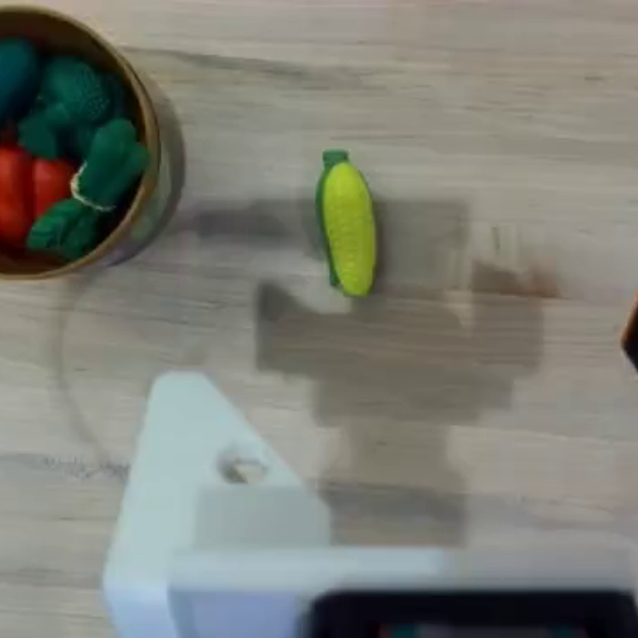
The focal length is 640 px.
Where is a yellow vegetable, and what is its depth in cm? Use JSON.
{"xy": [348, 222], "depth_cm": 40.7}
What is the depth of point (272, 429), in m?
0.438
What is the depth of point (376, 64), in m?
0.450
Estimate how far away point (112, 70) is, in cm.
37.1
